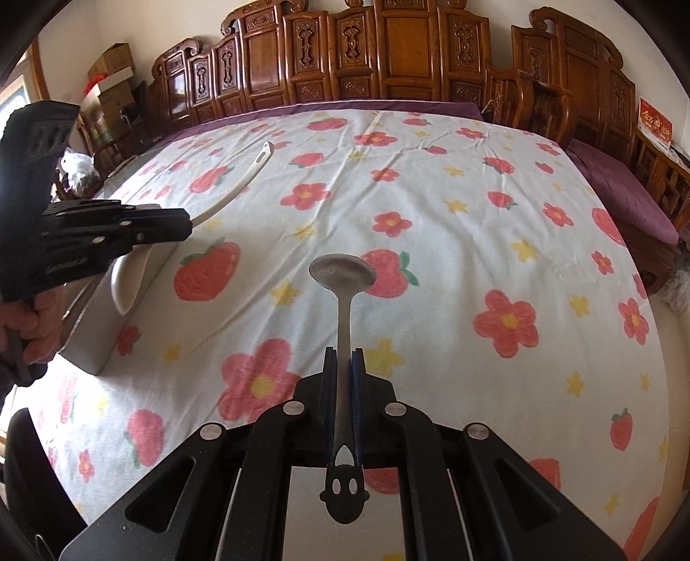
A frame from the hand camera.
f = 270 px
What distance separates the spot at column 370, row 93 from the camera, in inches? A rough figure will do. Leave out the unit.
36
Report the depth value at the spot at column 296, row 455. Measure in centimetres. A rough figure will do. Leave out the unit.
7
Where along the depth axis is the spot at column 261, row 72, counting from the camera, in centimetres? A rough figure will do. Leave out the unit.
95
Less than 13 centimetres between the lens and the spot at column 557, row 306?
No
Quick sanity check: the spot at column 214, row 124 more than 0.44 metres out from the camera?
Yes
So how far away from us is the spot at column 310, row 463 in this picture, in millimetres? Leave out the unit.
67
